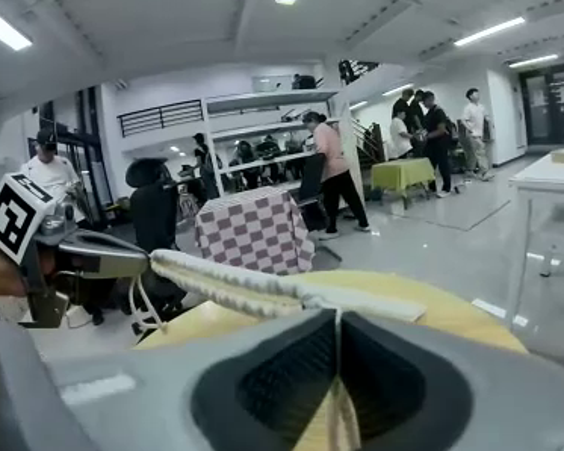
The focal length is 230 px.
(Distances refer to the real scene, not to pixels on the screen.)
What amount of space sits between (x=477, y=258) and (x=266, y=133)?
296.7 cm

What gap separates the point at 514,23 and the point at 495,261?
3498 millimetres

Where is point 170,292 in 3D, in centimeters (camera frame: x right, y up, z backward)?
(-69.8, -41.9, -140.5)

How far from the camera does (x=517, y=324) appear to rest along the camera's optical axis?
756 mm

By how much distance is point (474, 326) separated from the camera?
23.5 cm

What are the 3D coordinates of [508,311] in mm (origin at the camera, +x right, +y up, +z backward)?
(937, -412, -665)

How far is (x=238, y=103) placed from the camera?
2.82 m

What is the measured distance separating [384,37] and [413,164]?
254.4 cm

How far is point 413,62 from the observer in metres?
3.67

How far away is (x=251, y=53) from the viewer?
3.02m

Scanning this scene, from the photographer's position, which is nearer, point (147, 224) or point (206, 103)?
point (147, 224)

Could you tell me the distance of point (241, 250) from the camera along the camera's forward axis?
5.204 ft

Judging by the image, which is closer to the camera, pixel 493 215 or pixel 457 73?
pixel 493 215

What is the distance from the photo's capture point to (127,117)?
6405mm

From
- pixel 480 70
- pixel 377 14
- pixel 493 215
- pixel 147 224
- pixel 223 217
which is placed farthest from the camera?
pixel 480 70

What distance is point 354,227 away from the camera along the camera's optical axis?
110.72 inches

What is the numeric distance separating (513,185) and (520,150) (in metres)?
6.31

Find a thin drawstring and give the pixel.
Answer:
[336,424]
